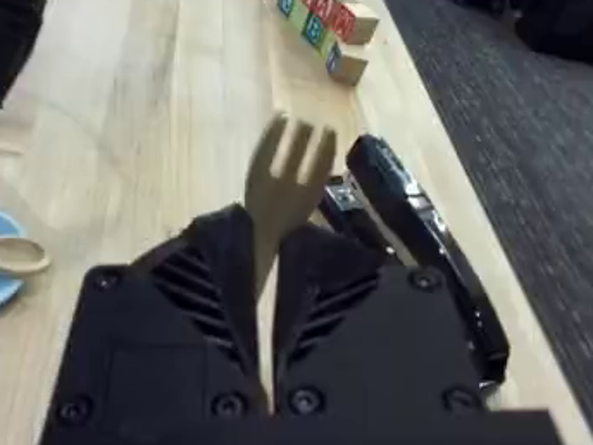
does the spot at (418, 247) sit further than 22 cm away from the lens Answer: yes
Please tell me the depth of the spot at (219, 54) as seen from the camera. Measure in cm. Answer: Its depth is about 58.0 cm.
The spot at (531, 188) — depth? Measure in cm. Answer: 237.0 cm, roughly.
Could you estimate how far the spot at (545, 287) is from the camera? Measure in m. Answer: 1.970 m or so.
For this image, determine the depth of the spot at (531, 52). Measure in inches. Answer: 136.6 in.
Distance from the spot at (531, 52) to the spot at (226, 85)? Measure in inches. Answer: About 130.7 in.
